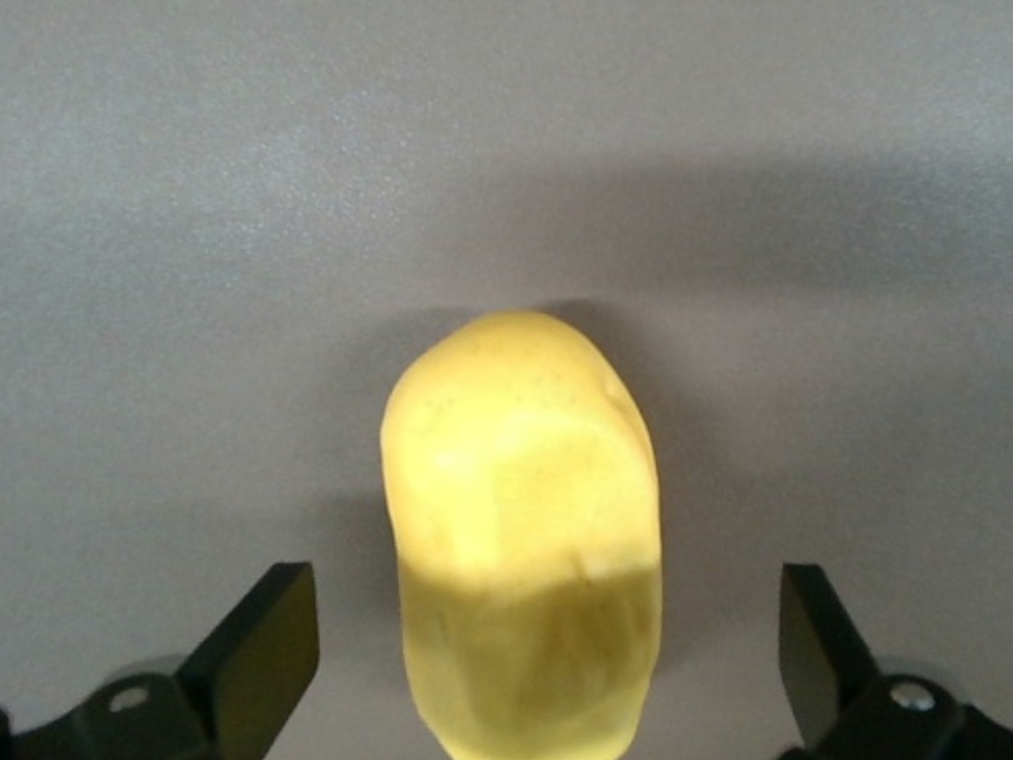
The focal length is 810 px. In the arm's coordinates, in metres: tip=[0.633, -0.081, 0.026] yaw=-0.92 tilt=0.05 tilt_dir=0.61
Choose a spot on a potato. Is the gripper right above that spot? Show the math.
Potato: pixel (517, 455)
Spot straight below the gripper: (549, 618)
Offset right in the picture ≈ -0.003 m
Offset up in the picture ≈ 0.040 m
Picture right, in the arm's axes = (cos(yaw), sin(yaw)) = (cos(-0.92), sin(-0.92)) = (0.606, -0.796)
Picture up, in the arm's axes = (-sin(yaw), cos(yaw)) = (0.796, 0.606)
Move = offset right × picture right + offset up × picture up = -0.003 × (0.606, -0.796) + 0.040 × (0.796, 0.606) = (0.030, 0.027) m
Target = tip + move = (0.633, -0.081) + (0.030, 0.027) = (0.663, -0.054) m
Distance to move = √(0.030² + 0.027²) = 0.040 m
Lined up (within 0.02 m)? 0.040 ≥ 0.02, so no
